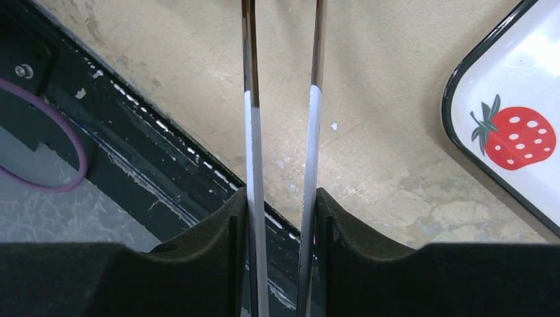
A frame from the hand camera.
Distance from the fingertips to the strawberry tray @ column 500, row 102: 17.5 cm.
